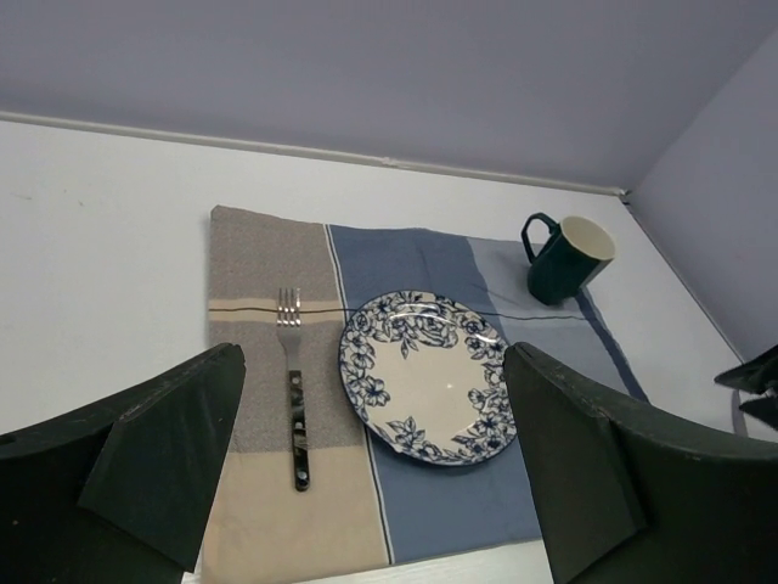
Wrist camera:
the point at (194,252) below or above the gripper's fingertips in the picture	above
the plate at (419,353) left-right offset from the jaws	38 mm right
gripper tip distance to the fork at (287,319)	382 mm
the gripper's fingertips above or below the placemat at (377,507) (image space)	above
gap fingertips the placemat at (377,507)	321 mm
